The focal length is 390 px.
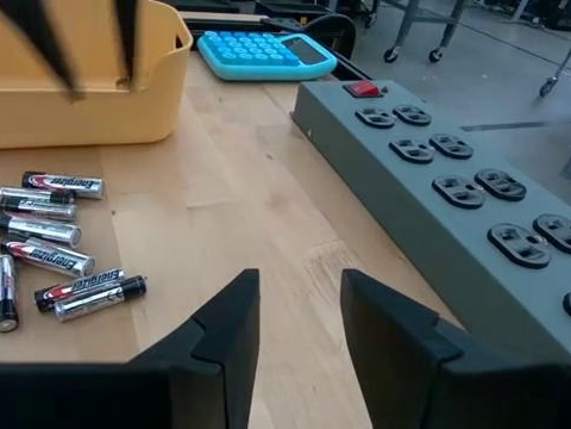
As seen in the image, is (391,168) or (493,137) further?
(493,137)

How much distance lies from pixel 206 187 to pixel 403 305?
0.716 ft

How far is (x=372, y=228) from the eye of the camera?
277mm

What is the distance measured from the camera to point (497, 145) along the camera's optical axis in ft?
7.520

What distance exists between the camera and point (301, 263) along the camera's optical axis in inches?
9.37

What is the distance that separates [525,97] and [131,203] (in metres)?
3.503

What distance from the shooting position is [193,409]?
0.134ft

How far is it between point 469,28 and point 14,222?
17.778 ft

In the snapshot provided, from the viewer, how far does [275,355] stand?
188mm

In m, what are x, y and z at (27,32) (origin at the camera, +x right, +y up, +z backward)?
(-0.126, 0.089, -0.181)

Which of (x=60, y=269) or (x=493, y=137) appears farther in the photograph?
(x=493, y=137)

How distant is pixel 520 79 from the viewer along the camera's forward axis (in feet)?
11.165

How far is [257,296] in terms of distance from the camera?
0.287 ft

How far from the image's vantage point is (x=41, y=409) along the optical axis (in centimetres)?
3.4

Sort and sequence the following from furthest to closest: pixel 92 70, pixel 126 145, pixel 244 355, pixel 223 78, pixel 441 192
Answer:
pixel 223 78 → pixel 92 70 → pixel 126 145 → pixel 441 192 → pixel 244 355

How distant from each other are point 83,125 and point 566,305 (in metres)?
0.310

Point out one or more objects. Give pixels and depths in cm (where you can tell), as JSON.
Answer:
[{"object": "grey power strip", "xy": [476, 227], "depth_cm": 23.0}, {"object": "yellow tray", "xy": [37, 88]}]

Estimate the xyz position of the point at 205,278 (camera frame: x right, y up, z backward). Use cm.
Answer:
(-4.6, -3.6, -21.6)
